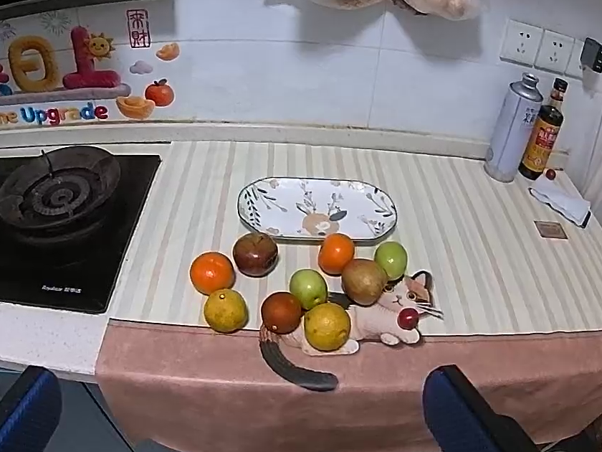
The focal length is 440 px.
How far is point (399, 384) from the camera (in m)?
0.534
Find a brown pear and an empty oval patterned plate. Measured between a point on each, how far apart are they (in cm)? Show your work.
Brown pear: at (363, 281), depth ≈ 59.9 cm
Empty oval patterned plate: at (317, 209), depth ≈ 77.3 cm
Difference across the image ≈ 11.9 cm
Depth difference = 77.3 - 59.9 = 17.4 cm
Total distance = sqrt(difference across the image^2 + depth difference^2) = sqrt(11.9^2 + 17.4^2) = 21.1 cm
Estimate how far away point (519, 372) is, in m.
0.528
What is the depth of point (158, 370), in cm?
55.6
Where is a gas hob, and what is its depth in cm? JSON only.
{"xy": [1, 224], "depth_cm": 75.5}
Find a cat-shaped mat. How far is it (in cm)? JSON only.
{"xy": [389, 318], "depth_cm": 61.0}
